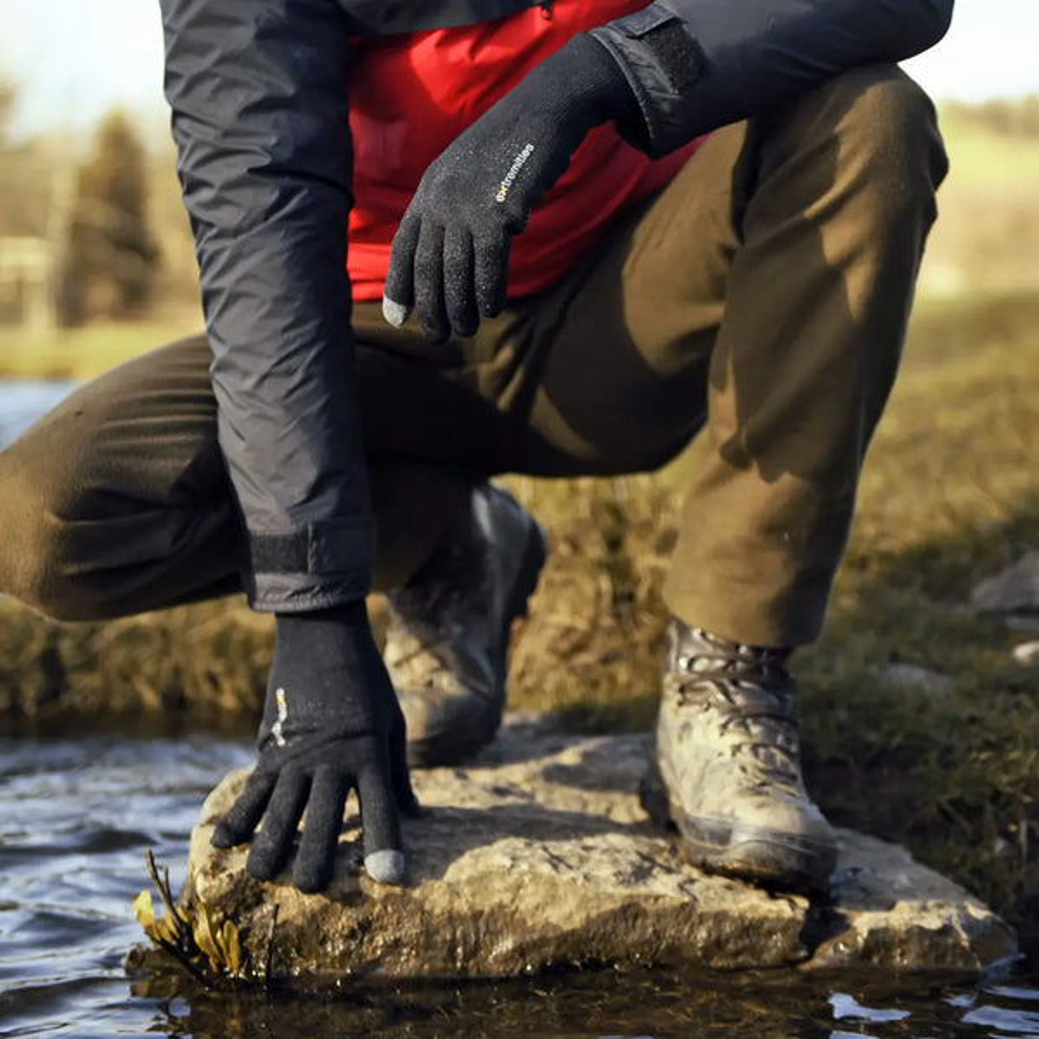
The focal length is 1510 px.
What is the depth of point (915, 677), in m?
3.33
